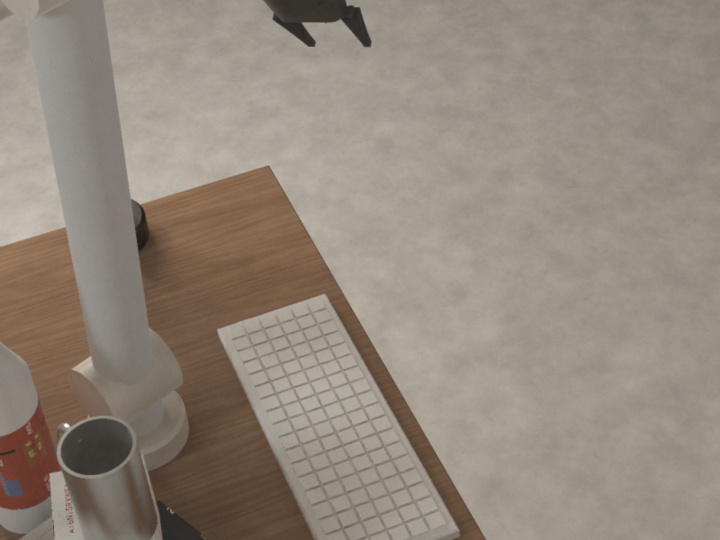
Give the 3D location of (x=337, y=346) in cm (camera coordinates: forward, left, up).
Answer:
(152.9, 2.5, -8.3)

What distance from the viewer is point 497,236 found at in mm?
2569

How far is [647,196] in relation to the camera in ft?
8.60

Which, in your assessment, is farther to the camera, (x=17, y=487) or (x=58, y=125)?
(x=17, y=487)

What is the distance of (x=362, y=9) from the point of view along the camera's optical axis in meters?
3.13

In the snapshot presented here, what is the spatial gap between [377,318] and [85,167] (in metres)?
1.33

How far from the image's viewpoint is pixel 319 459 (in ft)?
4.65

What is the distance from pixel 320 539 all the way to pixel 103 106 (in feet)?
1.59

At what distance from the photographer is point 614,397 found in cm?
227.6

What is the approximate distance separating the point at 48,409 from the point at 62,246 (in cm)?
26.1

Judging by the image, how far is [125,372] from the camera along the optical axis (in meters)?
1.35

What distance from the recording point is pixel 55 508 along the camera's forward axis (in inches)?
48.86

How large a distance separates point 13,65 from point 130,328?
188.9 cm

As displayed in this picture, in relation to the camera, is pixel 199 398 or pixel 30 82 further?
pixel 30 82

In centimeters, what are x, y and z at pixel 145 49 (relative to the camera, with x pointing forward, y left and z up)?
(306.8, 47.0, 48.4)

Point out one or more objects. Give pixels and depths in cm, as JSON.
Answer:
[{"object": "mug", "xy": [113, 491], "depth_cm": 114.3}]

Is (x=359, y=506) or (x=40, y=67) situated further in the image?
(x=359, y=506)

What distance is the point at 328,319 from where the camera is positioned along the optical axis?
1559 mm
